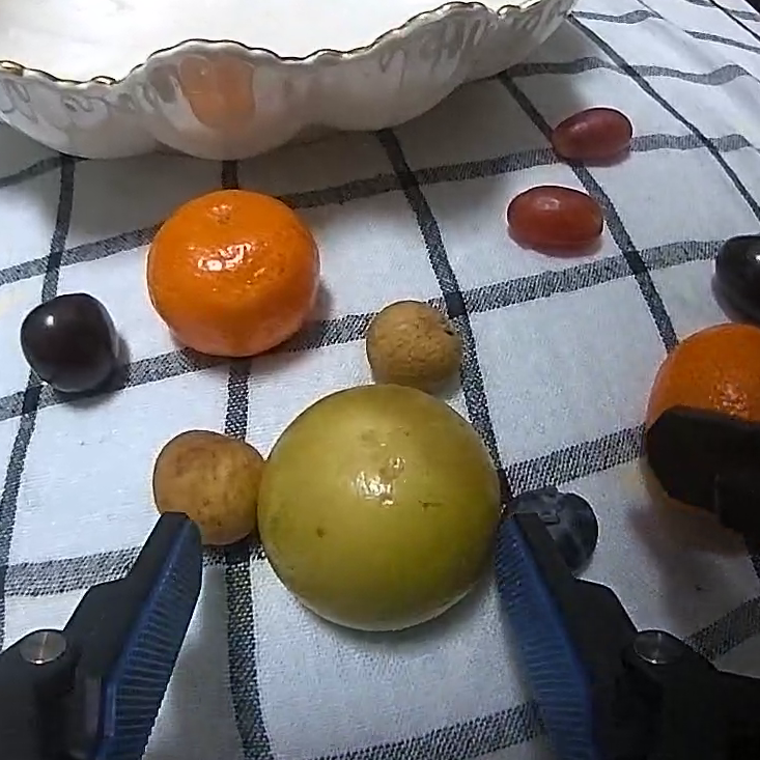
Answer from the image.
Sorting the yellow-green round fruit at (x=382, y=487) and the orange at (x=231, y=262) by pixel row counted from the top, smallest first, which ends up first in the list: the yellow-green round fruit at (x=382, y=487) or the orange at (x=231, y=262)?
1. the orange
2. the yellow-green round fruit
1. the orange
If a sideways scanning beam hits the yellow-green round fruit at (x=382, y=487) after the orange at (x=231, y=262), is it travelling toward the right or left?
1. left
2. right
2. right
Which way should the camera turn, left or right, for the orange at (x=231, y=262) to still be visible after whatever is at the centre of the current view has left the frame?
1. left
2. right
1. left
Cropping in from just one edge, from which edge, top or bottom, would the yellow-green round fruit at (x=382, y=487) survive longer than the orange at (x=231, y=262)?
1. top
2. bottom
1. top
